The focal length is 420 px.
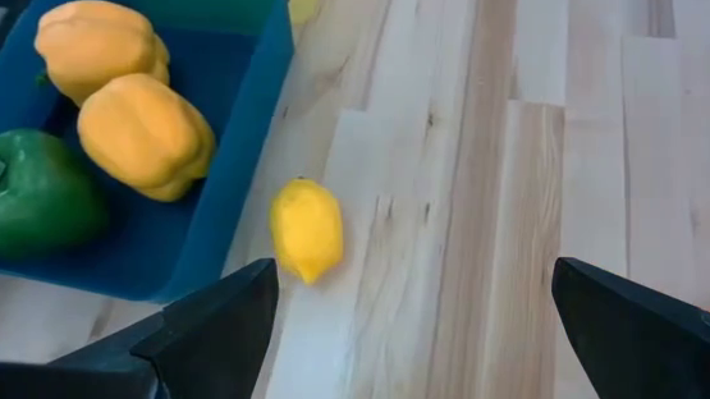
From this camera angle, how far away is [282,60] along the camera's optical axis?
1.097ft

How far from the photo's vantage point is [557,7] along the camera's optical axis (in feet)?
1.164

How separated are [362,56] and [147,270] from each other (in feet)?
0.780

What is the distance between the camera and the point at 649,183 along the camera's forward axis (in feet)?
0.934

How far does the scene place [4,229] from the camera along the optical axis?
0.249 metres

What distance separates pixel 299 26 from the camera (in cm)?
37.7

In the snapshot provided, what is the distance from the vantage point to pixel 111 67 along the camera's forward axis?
305 millimetres

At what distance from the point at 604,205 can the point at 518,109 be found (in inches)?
3.80

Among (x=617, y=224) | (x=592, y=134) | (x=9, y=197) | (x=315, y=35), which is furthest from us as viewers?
(x=315, y=35)

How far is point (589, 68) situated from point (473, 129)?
11.2 centimetres

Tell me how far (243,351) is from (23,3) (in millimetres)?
503

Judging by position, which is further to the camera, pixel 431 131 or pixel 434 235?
pixel 431 131

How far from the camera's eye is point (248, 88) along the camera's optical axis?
0.915ft

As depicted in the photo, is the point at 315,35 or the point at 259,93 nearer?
the point at 259,93

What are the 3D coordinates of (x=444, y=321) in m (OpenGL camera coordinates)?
(0.059, -0.080, -0.266)

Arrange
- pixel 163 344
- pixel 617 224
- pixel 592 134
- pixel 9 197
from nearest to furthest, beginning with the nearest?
pixel 163 344 → pixel 9 197 → pixel 617 224 → pixel 592 134

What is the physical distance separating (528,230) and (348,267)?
5.05 inches

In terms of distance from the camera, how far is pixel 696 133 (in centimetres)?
29.5

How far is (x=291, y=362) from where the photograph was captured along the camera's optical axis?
26.7cm

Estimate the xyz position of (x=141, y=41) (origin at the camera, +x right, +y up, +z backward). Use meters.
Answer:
(-0.157, 0.116, -0.314)

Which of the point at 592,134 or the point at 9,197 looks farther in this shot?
the point at 592,134

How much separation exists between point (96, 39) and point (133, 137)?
92mm

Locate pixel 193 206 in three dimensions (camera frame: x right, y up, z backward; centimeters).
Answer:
(-12.0, -0.5, -31.6)
